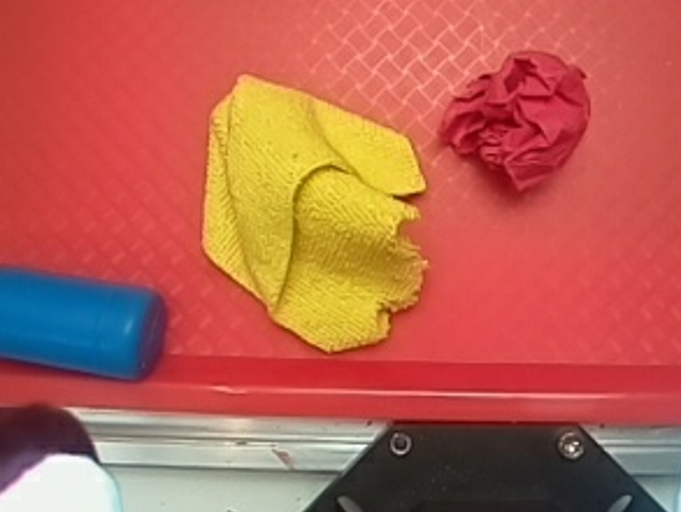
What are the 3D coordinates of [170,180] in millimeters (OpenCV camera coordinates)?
(-67, -29, 301)

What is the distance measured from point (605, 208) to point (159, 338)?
0.579 ft

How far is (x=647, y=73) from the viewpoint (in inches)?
11.43

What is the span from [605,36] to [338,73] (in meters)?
0.107

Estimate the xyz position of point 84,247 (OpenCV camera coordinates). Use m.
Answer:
(-0.100, -0.003, 0.304)

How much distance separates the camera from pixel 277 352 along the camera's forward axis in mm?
297

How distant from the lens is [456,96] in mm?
281

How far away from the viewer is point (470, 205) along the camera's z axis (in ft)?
0.963

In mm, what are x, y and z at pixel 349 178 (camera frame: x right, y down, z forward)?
(3, -25, 254)

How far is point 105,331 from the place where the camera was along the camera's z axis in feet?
0.892

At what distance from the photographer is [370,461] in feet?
0.909

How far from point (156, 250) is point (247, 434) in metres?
0.078

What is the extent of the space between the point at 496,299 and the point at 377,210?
0.071m

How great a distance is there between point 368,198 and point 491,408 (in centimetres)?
9.1

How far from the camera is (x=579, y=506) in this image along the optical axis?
10.57 inches

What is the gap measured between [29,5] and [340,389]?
0.198m

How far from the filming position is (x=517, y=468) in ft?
0.898

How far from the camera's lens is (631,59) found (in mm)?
291
